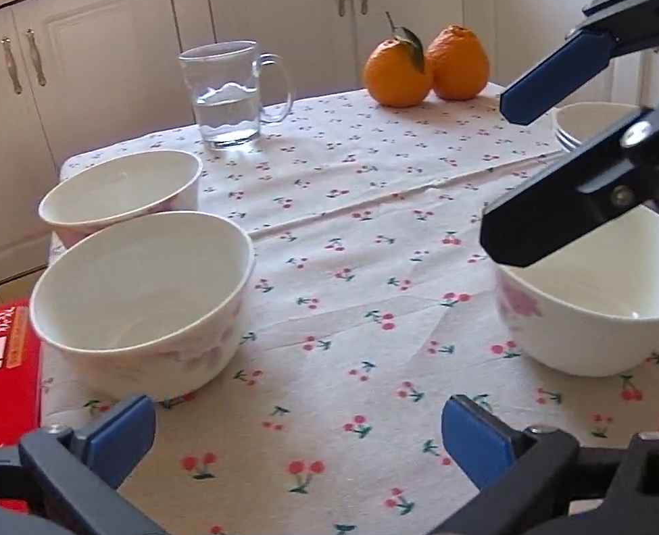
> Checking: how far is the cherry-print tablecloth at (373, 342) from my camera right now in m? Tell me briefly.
Along the camera's viewing axis, the cherry-print tablecloth at (373, 342) is 0.248 meters out.
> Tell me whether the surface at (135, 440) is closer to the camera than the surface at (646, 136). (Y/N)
N.
